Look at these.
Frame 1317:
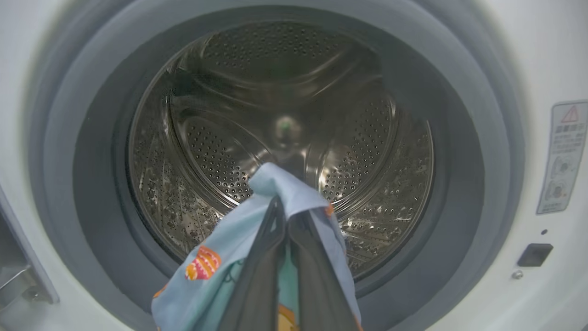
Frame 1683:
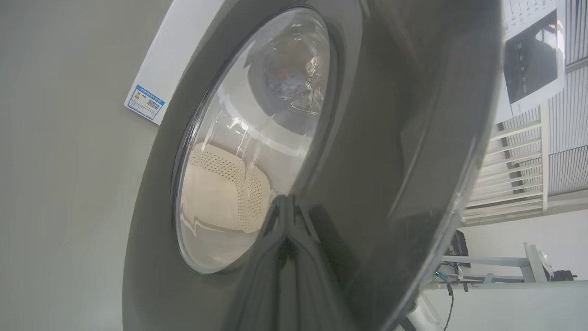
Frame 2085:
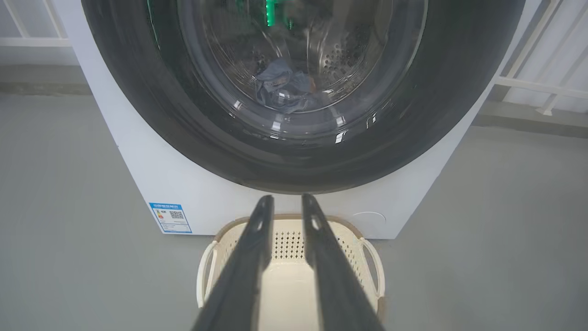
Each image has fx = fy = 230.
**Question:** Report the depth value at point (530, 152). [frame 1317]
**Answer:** 112 mm

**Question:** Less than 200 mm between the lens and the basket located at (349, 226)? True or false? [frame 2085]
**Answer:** false

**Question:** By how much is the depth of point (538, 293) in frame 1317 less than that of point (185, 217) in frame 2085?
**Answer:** 308 mm

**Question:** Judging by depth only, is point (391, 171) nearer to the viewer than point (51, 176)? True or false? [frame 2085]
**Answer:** true

